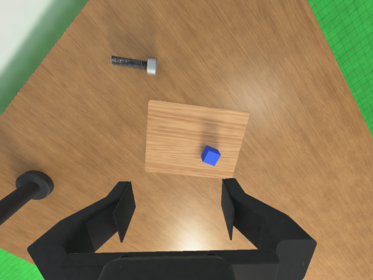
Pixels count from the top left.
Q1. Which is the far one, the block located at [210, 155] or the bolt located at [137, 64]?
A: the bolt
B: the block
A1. B

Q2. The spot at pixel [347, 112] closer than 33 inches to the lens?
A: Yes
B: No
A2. A

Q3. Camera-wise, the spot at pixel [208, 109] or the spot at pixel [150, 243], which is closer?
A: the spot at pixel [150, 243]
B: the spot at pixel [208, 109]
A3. B

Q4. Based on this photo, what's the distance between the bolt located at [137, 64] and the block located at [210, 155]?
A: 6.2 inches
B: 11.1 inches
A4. B

